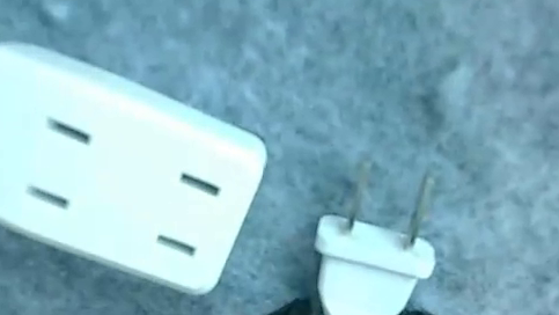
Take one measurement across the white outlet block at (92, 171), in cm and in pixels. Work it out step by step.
Real size: about 3.2 cm
Endpoints: (62, 248), (128, 80)
Apparent size = sqrt((128 - 62)^2 + (248 - 80)^2) = 180 px
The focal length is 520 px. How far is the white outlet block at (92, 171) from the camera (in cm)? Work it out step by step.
Distance = focal length * real size / apparent size = 520 * 3.2 / 180 = 9.2 cm
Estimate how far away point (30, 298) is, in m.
0.11
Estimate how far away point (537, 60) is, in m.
0.10
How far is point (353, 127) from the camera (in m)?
0.10
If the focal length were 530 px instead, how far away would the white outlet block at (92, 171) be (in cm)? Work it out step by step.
Distance = focal length * real size / apparent size = 530 * 3.2 / 180 = 9.4 cm
